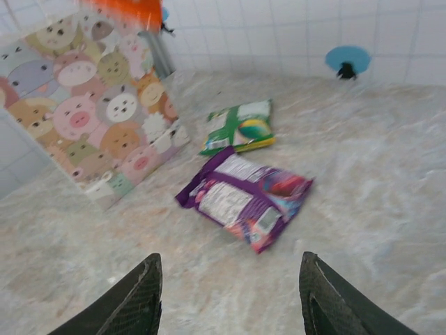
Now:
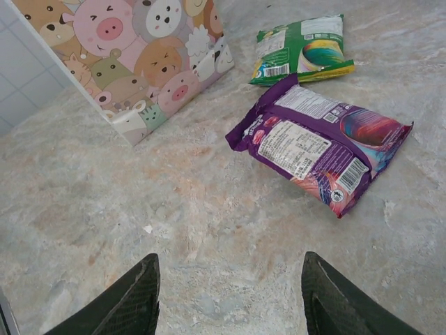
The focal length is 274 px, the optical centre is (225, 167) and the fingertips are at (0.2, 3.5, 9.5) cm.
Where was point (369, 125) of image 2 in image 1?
[283, 182]
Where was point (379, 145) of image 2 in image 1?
[289, 196]
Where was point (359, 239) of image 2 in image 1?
[276, 271]
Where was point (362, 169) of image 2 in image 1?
[275, 215]
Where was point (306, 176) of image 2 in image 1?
[234, 224]
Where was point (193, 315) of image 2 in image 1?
out of view
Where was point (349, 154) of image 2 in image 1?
[266, 205]
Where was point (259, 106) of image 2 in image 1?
[203, 172]
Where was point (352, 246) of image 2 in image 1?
[270, 276]
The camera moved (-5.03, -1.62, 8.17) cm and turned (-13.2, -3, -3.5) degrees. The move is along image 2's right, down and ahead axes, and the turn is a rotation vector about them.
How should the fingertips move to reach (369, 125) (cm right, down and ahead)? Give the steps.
Match in image 1: (283, 182)
Lens distortion: small
Corrected for the turn = (283, 182) rotated by (13.2, 3, 3.5) degrees = (300, 122)
Disparity in x = 300 - 369 = -69 px
Pixels from centre = 300 - 225 = 75 px
Depth = (focal length * move right - pixels from centre * move ahead) / disparity = (274 * (-5.03) - 75 * 8.17) / (-69) = (-1378.22 - 612.75) / (-69) = -1990.97 / (-69) = 28.9 cm
Right of the camera ≈ 15.4 cm
Down from the camera ≈ -4.5 cm
Offset = (right, down, depth) - fingertips = (15.4, -4.5, 28.9) - (0.2, 3.5, 9.5) = (15.2, -8.0, 19.4) cm
Between the fingers? no
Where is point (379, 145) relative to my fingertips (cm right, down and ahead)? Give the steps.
Match in image 1: (289, 196)
Lens distortion: small
Corrected for the turn = (289, 196) rotated by (13.2, 3, 3.5) degrees = (304, 137)
Disparity in x = 304 - 379 = -75 px
Pixels from centre = 304 - 225 = 79 px
Depth = (focal length * move right - pixels from centre * move ahead) / disparity = (274 * (-5.03) - 79 * 8.17) / (-75) = (-1378.22 - 645.43) / (-75) = -2023.65 / (-75) = 27.0 cm
Right of the camera ≈ 15.4 cm
Down from the camera ≈ -2.2 cm
Offset = (right, down, depth) - fingertips = (15.4, -2.2, 27.0) - (0.2, 3.5, 9.5) = (15.2, -5.7, 17.5) cm
Between the fingers? no
